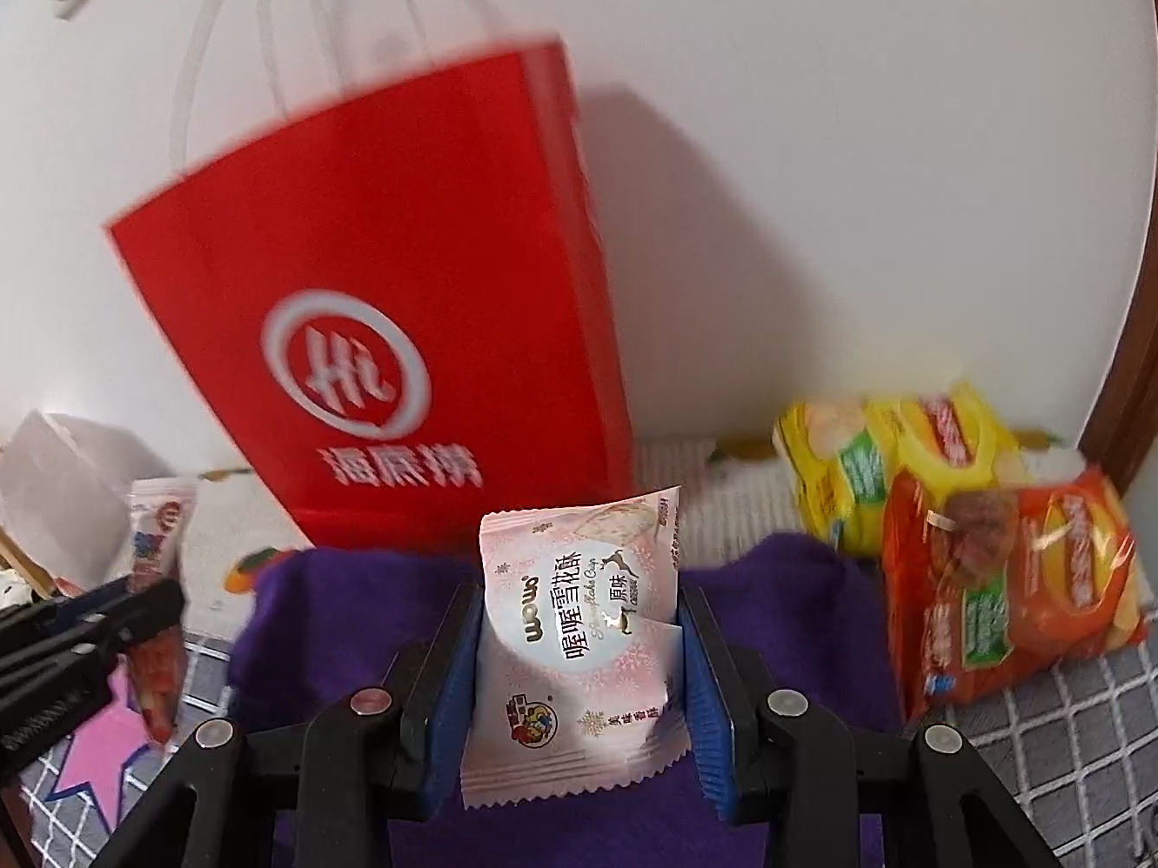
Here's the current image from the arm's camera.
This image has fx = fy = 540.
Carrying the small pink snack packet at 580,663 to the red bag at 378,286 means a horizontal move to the left in the frame.
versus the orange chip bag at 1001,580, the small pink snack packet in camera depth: closer
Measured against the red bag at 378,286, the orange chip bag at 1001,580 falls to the right in the image.
